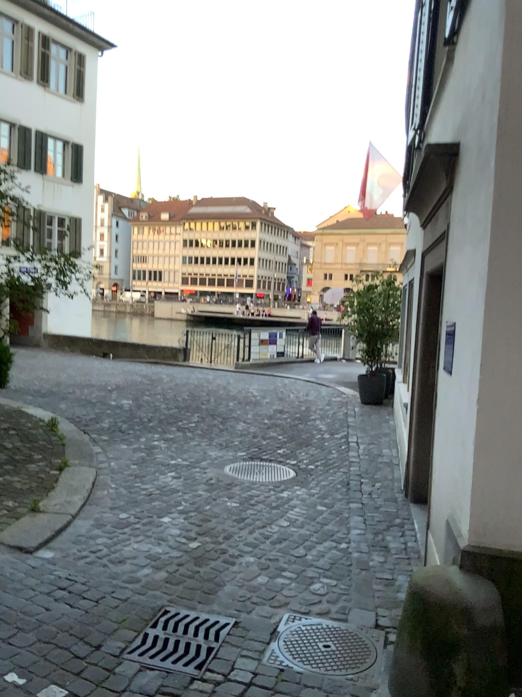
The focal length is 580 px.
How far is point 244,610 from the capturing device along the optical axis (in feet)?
9.98

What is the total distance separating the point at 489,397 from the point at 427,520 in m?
1.54

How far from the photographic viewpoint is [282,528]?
4.19 meters

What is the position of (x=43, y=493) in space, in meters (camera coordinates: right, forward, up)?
(-1.63, 4.34, -1.14)

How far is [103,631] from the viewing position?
269 cm

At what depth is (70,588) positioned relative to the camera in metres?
3.04

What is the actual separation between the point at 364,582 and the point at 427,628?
1.22 metres

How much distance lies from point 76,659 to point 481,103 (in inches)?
115

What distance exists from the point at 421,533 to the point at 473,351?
2.20 metres

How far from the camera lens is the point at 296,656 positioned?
263cm

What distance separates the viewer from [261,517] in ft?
14.3

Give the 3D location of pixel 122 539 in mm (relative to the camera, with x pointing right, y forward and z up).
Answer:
(-890, 3740, -1281)

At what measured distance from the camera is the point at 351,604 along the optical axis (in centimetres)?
316

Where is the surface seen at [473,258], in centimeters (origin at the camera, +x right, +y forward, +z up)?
(93, 253, 36)

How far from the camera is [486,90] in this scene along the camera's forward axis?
241 centimetres

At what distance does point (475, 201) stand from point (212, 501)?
10.2ft

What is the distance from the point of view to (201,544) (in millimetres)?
3791
